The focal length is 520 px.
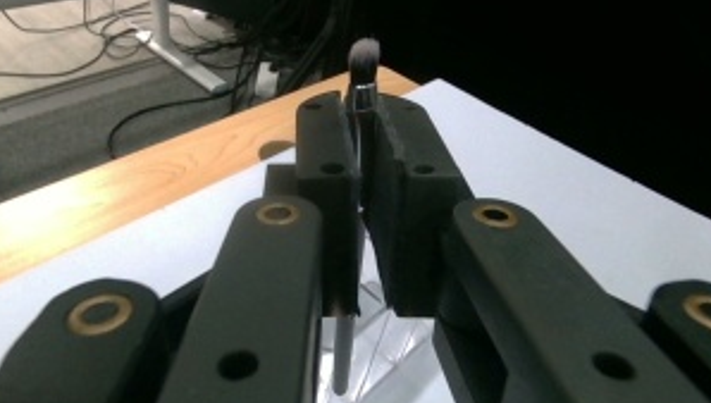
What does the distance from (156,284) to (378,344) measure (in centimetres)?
15.3

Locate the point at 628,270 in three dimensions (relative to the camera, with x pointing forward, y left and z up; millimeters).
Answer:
(445, -227, -57)

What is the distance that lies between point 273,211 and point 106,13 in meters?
2.410

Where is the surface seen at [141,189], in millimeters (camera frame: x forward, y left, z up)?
(437, 185, 10)

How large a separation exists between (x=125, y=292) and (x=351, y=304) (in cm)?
4.5

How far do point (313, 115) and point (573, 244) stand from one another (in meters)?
0.405

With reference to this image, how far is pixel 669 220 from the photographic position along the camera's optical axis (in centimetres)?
51.2

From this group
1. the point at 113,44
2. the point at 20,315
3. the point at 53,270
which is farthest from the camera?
the point at 113,44

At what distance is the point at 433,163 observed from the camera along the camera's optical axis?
90 mm

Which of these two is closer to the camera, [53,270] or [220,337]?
[220,337]

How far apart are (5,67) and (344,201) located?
6.525ft

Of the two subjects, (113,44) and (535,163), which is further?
(113,44)

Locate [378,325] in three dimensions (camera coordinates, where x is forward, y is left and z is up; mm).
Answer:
(340, -14, -80)

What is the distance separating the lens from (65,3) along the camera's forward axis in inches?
82.92

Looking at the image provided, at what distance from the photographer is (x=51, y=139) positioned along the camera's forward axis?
141.4 centimetres

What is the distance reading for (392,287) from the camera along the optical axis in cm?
9.4

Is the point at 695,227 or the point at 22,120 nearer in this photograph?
the point at 695,227

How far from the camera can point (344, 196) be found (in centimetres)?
8.9

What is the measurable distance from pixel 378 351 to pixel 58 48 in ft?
6.412

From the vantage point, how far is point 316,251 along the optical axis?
71 mm

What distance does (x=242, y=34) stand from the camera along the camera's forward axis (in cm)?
219.7

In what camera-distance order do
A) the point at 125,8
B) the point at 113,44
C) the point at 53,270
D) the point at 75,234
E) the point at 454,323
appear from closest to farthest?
the point at 454,323
the point at 53,270
the point at 75,234
the point at 113,44
the point at 125,8

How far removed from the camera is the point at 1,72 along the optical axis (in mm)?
1625
